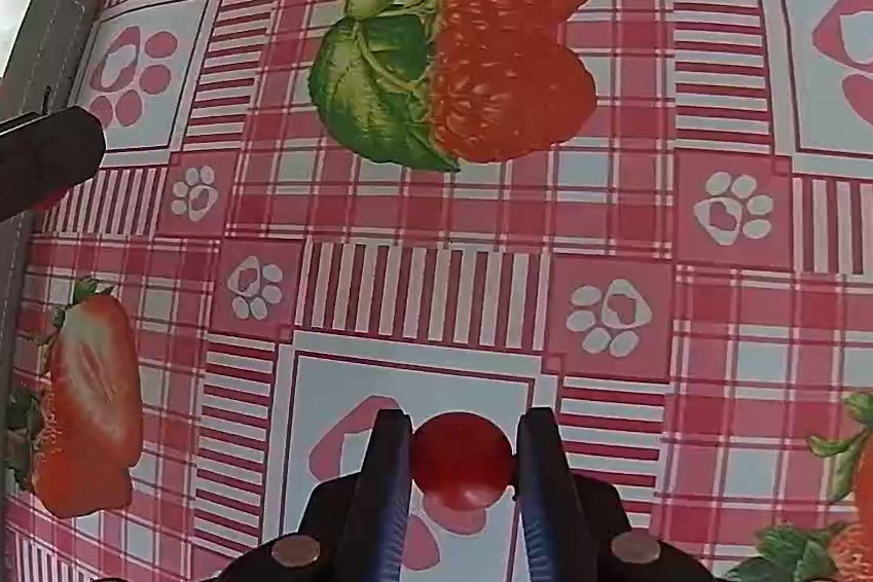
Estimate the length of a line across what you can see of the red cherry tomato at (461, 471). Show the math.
Actual size ≈ 1.9 cm
Edges: (461, 412), (461, 510)
Apparent size = 510 − 412 = 98 px
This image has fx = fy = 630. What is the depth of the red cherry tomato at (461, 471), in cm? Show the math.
Distance = focal length × actual size / apparent size = 630 × 1.9 / 98 = 12.2 cm
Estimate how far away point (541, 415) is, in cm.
11.4
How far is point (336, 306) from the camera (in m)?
0.165
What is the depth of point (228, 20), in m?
0.198
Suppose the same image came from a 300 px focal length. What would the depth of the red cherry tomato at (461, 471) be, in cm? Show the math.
Distance = focal length × actual size / apparent size = 300 × 1.9 / 98 = 5.8 cm
